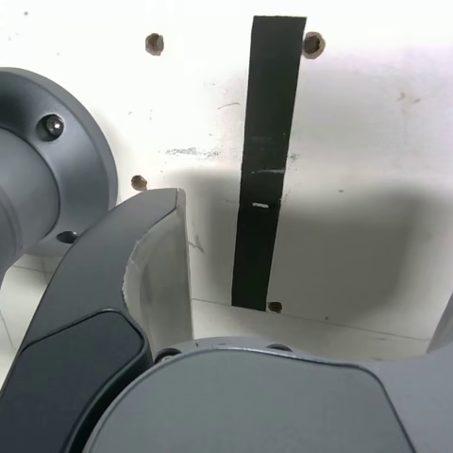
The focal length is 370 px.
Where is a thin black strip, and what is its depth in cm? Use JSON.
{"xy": [276, 37], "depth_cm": 14.4}
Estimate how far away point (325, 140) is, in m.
0.159
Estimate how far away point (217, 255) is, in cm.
20.3
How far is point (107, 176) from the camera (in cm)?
18.5
